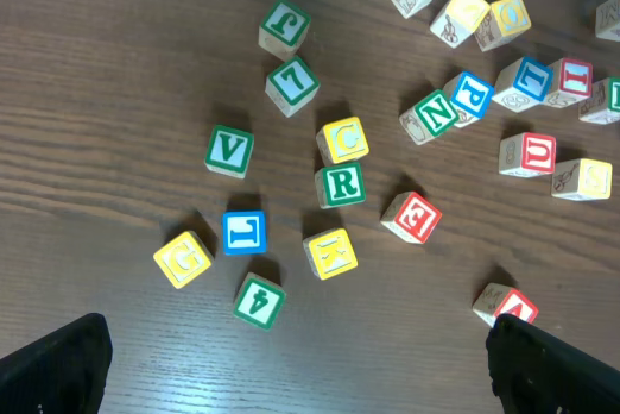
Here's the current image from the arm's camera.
In this image, is the cube at 182,257 narrower than 1.7 in?
[A] Yes
[B] No
Answer: A
Could you estimate how far the cube at 182,257 is from the camera?
[A] 10.7 in
[B] 21.1 in
Answer: A
